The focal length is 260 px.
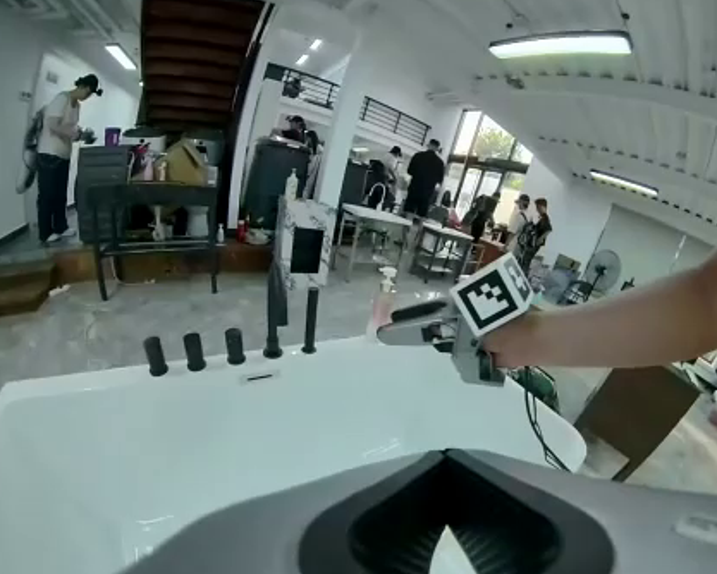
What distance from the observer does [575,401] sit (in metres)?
1.55

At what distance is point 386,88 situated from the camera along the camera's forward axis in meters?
7.33

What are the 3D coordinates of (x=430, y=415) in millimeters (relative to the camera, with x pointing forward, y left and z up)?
(924, -269, -510)

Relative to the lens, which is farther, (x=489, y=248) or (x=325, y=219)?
(x=489, y=248)

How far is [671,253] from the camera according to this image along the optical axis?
245.5cm

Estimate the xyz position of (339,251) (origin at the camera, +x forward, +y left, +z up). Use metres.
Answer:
(3.578, 0.256, 0.469)

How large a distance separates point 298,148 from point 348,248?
1391mm

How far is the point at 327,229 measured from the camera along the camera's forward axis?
253.2cm

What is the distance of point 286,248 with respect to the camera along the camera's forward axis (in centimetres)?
244.0

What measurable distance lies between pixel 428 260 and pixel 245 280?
2.36 meters

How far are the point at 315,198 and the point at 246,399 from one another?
99.79 inches

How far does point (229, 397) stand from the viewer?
0.66 metres

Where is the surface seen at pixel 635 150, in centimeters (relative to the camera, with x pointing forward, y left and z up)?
(220.9, -366.9, 221.6)

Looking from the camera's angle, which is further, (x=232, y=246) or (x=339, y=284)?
(x=339, y=284)

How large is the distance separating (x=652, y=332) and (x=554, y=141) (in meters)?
5.15

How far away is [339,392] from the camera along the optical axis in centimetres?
81.9

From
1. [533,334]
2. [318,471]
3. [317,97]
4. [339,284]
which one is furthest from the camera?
[317,97]

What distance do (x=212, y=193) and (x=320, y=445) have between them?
199.0cm

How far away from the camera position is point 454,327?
0.29 m

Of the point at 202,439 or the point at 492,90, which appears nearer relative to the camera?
the point at 202,439

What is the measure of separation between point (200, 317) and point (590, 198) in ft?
20.53

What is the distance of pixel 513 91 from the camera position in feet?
8.62

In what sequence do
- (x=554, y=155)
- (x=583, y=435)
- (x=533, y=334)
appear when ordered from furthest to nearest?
(x=554, y=155) > (x=583, y=435) > (x=533, y=334)
